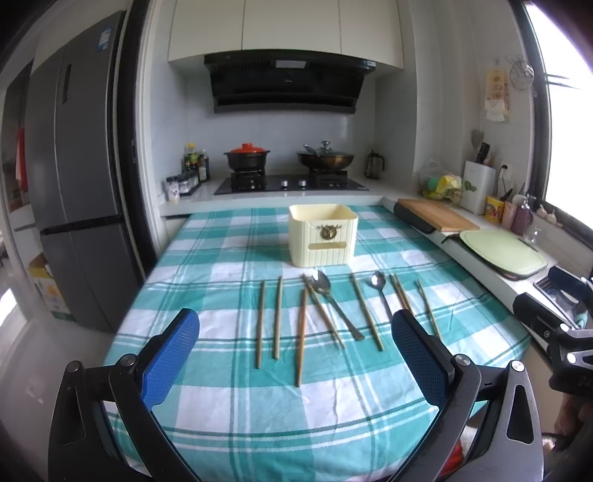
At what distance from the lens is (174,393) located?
0.252m

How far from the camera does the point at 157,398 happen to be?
61 millimetres

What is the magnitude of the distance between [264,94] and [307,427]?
1.432 metres

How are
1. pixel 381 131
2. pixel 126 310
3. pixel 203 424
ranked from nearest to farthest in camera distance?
pixel 203 424
pixel 126 310
pixel 381 131

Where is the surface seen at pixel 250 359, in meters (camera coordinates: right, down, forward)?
(-0.070, 0.181, 0.327)

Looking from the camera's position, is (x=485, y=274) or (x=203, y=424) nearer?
(x=203, y=424)

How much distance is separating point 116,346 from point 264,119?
141.5 centimetres

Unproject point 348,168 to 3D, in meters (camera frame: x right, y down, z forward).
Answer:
(0.375, -0.538, 1.510)

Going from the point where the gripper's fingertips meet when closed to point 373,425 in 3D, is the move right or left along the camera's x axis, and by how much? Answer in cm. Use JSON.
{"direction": "right", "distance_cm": 10.3}

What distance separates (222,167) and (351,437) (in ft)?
4.941

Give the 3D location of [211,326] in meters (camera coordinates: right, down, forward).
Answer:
(-0.154, 0.150, 0.388)

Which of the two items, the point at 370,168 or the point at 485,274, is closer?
the point at 485,274

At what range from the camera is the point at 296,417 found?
238mm

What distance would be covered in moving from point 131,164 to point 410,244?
1100 millimetres

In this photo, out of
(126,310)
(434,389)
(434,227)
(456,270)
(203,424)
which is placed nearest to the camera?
(434,389)

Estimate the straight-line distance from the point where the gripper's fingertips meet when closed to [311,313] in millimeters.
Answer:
316

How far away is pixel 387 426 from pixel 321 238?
42.1 centimetres

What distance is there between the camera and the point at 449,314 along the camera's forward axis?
15.60 inches

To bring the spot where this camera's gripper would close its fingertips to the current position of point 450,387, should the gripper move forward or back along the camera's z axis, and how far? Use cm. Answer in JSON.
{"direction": "back", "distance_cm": 7.6}

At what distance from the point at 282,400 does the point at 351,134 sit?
5.107 ft

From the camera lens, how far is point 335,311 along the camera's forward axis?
433 mm

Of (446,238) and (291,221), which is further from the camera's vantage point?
(446,238)

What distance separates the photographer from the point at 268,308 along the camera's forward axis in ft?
1.447

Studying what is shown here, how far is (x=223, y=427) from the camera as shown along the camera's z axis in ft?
0.708

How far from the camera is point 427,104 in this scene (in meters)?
0.898

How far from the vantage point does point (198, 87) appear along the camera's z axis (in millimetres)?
1123

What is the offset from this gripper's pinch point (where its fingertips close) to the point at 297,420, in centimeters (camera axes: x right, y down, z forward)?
(0.4, 19.2, 10.3)
